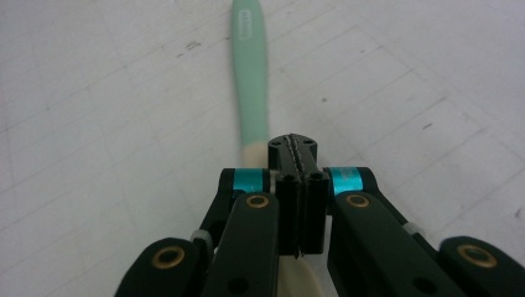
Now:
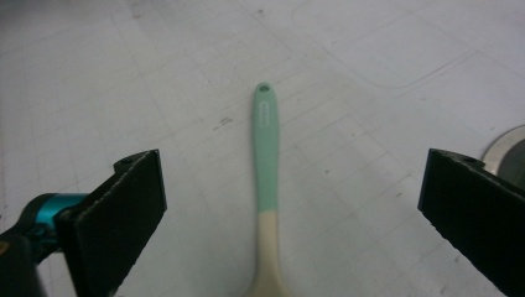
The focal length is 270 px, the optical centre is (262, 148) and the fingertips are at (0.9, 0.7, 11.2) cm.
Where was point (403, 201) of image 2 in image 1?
[433, 134]
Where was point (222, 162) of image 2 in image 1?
[185, 95]
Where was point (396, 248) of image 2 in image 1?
[424, 198]
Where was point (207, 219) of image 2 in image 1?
[161, 167]
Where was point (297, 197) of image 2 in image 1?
[283, 133]
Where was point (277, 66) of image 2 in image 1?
out of view
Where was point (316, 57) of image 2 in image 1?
out of view
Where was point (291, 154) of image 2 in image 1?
[277, 79]
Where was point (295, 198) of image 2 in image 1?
[280, 135]
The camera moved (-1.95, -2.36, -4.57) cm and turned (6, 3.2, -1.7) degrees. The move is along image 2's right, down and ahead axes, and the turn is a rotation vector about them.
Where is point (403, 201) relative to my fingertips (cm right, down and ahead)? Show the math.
Same point in image 1: (433, 134)
Lens distortion: small
With the camera's turn undone = (433, 134) rotated by (-6, -3.2, 1.7) degrees = (413, 167)
Parallax in y = 167 − 201 = -34 px
Pixels from centre = 167 − 148 = 19 px
Depth = (focal length × move down − pixels from centre × move ahead) / parallax = (270 × (-2.36) − 19 × (-4.57)) / (-34) = (-637.2 − (-86.83)) / (-34) = -550.37 / (-34) = 16.2 cm
Right of the camera = (x − centre x) × depth / focal length = (403 − 262) × 16.2 / 270 = 8.5 cm
Down from the camera = (y − centre y) × depth / focal length = (201 − 148) × 16.2 / 270 = 3.2 cm
Offset = (right, down, depth) − fingertips = (8.5, 3.2, 16.2) − (0.9, 0.7, 11.2) = (7.6, 2.5, 5.0) cm
Between the fingers? no
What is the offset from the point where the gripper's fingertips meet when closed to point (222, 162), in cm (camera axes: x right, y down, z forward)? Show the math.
Same point in image 1: (185, 95)
Lens distortion: small
With the camera's turn undone = (185, 95) rotated by (-6, -3.2, 1.7) degrees = (171, 121)
Parallax in x = 171 − 222 = -51 px
Pixels from centre = 171 − 262 = -91 px
Depth = (focal length × move right − pixels from centre × move ahead) / parallax = (270 × (-1.95) − (-91) × (-4.57)) / (-51) = (-526.5 − 415.87) / (-51) = -942.37 / (-51) = 18.5 cm
Right of the camera = (x − centre x) × depth / focal length = (222 − 262) × 18.5 / 270 = -2.7 cm
Down from the camera = (y − centre y) × depth / focal length = (162 − 148) × 18.5 / 270 = 1.0 cm
Offset = (right, down, depth) − fingertips = (-2.7, 1.0, 18.5) − (0.9, 0.7, 11.2) = (-3.6, 0.3, 7.3) cm
Between the fingers? no
